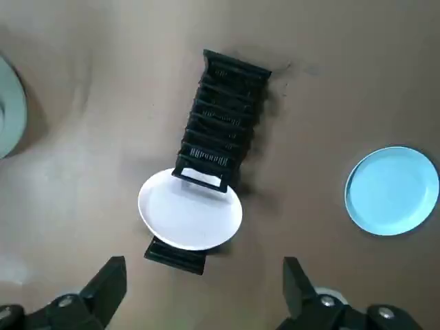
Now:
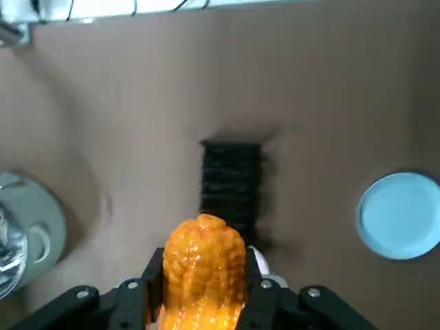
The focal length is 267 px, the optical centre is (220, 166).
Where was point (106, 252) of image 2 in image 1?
[68, 159]
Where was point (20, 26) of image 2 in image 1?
out of view
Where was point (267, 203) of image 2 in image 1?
[258, 146]
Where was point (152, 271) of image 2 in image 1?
on the gripper
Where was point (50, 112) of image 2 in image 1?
out of view
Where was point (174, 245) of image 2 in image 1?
moved
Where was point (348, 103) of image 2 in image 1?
[373, 58]
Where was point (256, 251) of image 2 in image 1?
[233, 192]
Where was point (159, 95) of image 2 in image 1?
out of view
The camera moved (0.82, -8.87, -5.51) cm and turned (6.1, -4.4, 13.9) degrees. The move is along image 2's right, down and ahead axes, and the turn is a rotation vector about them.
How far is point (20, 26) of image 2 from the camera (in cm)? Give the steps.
In image 1: out of view, so can't triangulate
Depth by eye ≈ 59.9 cm
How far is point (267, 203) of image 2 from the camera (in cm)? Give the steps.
In image 1: (258, 146)
Lens distortion: small
Without the rotation = (258, 146) rotated by (-6.1, 4.4, -13.9) degrees = (276, 163)
Shift in y = 163 - 203 = -40 px
Pixels from centre = 163 - 166 = -3 px
Depth = (focal length * move down - pixels from centre * move ahead) / shift = (267 * (-8.87) - (-3) * (-5.51)) / (-40) = (-2368.29 - 16.53) / (-40) = -2384.82 / (-40) = 59.6 cm
